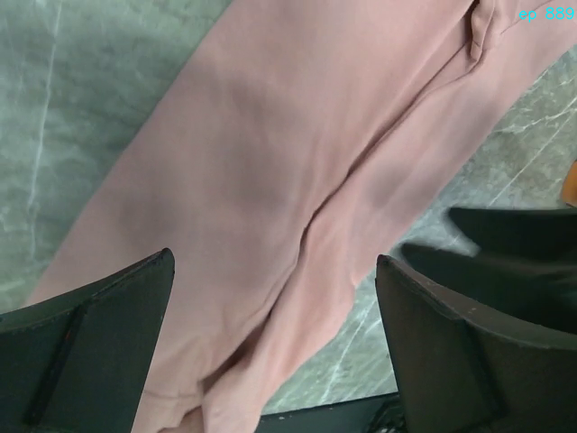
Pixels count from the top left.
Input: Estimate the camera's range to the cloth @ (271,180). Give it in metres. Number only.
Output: 0.214
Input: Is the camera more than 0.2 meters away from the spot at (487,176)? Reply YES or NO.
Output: YES
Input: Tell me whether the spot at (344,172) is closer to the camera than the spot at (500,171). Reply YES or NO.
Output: YES
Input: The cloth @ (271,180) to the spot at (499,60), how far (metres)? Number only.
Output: 0.210
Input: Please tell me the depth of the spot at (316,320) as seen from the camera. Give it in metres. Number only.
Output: 0.309
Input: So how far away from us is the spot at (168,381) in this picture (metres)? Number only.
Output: 0.250
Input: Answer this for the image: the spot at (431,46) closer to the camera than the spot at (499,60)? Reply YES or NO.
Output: YES
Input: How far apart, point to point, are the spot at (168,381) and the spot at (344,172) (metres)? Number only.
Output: 0.193
